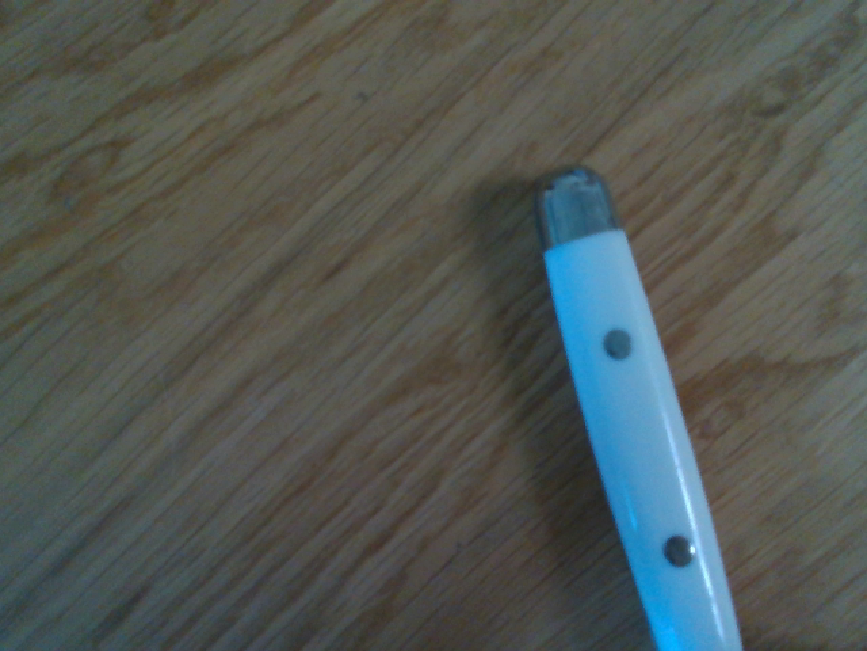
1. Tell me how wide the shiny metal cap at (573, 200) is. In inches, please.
0.5
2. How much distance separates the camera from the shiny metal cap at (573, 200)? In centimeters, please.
13.9
